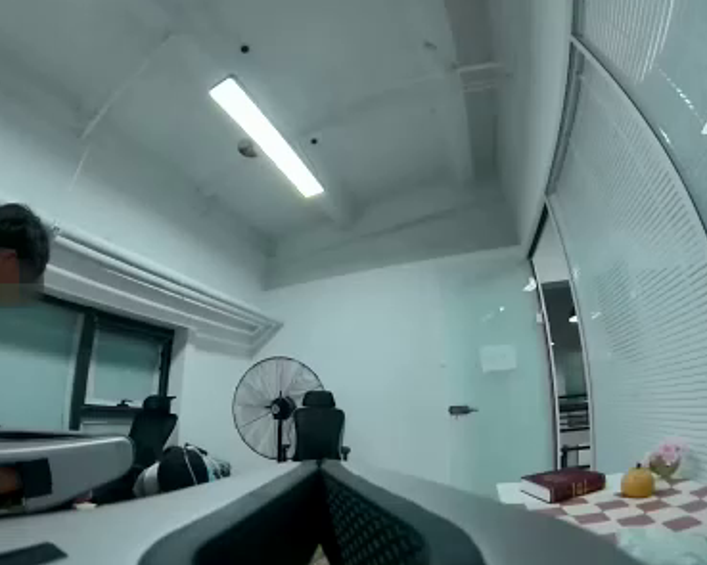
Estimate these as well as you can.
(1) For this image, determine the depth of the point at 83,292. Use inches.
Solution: 69.1
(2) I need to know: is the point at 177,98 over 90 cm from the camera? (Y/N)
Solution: Y.
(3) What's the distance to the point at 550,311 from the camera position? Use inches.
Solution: 93.8
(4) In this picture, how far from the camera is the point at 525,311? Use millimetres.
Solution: 2396
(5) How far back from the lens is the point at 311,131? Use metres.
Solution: 2.537
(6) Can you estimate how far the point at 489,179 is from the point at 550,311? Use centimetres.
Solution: 158.0
